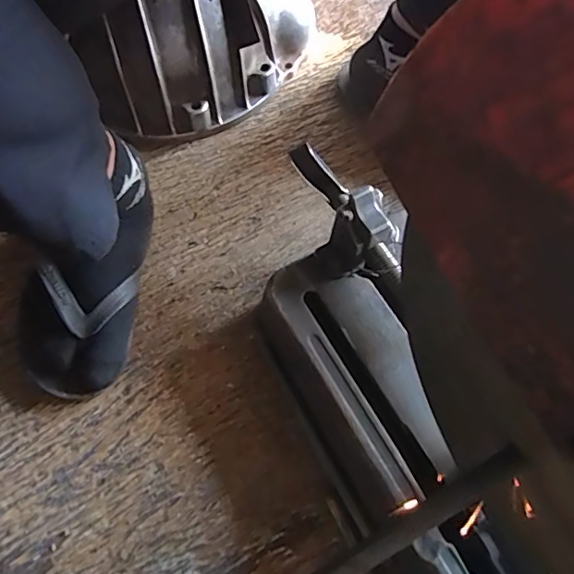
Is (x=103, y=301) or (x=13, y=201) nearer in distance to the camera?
(x=13, y=201)

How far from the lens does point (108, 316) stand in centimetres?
45.0

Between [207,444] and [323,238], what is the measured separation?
0.238 metres

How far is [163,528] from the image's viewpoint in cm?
42.5

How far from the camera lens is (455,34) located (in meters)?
0.141

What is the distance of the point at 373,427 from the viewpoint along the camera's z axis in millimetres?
397

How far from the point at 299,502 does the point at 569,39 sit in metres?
0.400

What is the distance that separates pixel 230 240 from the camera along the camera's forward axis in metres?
0.542

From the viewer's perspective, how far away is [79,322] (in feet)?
1.460

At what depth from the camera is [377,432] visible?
0.396 metres

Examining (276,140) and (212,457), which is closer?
(212,457)

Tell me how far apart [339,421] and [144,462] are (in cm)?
17.3

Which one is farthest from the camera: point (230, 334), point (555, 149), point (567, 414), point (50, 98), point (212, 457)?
point (230, 334)

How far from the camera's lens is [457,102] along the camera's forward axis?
0.148 m

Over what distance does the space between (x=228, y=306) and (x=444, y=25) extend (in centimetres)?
38.8

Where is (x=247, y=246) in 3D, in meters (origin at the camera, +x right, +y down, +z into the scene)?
(-0.043, -0.043, 0.539)

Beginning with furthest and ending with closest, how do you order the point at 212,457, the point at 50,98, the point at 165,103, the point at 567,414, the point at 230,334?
the point at 165,103, the point at 230,334, the point at 212,457, the point at 50,98, the point at 567,414

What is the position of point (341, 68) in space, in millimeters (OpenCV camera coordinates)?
(67, -272, 638)

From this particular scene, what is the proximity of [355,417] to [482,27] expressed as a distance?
0.315 meters

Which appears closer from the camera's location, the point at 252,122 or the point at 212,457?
the point at 212,457

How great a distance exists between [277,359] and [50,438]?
0.215m

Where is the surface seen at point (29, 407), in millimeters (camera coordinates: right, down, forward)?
(-236, 109, 459)

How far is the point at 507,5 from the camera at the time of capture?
0.401ft
